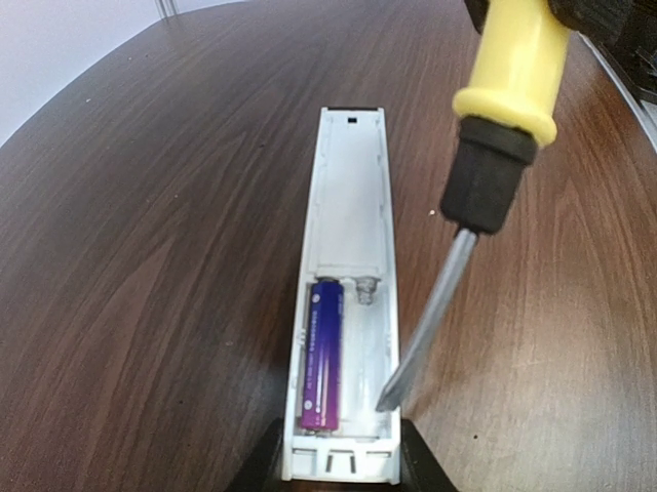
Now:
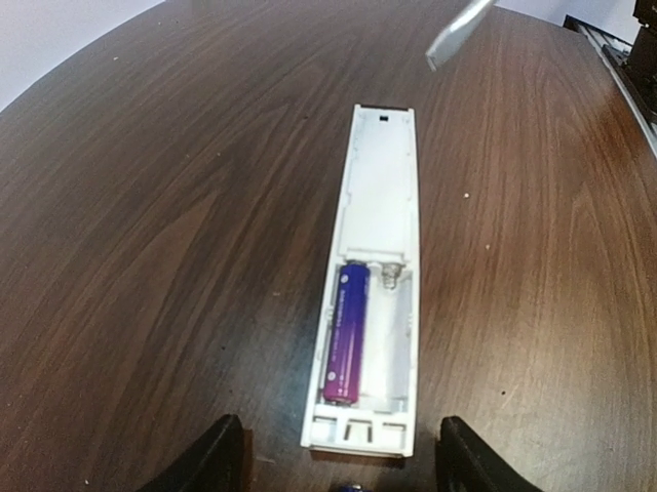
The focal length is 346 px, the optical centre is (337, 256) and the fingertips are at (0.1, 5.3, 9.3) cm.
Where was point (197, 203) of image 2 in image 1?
[155, 251]
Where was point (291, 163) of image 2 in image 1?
[245, 199]
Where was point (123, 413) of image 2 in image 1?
[97, 466]
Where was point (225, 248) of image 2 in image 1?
[180, 298]
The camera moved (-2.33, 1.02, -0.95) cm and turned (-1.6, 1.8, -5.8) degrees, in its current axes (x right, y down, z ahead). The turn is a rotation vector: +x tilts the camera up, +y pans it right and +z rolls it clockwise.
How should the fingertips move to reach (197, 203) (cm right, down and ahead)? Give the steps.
Match in image 1: (155, 251)
Lens distortion: too large to triangulate
Estimated depth ≈ 15.7 cm
Right of the camera ≈ -6.8 cm
Down from the camera ≈ -2.6 cm
From the fingertips = (right, down, depth) - fingertips = (-6.8, -2.6, 15.7) - (0.1, 5.3, 9.3) = (-6.9, -7.9, 6.4) cm
Between the fingers? no
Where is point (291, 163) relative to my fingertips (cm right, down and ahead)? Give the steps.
Match in image 1: (245, 199)
Lens distortion: small
Corrected for the turn = (245, 199) rotated by (1.6, -1.8, 5.8) degrees = (240, 179)
Parallax in x = 240 - 291 = -51 px
Pixels from centre = 240 - 337 = -97 px
Depth = (focal length · move right - pixels from centre · move ahead) / parallax = (346 · (-2.33) - (-97) · (-0.95)) / (-51) = (-806.18 - 92.15) / (-51) = -898.33 / (-51) = 17.6 cm
Right of the camera ≈ -2.4 cm
Down from the camera ≈ -4.9 cm
From the fingertips = (right, down, depth) - fingertips = (-2.4, -4.9, 17.6) - (0.1, 5.3, 9.3) = (-2.5, -10.2, 8.3) cm
Between the fingers? no
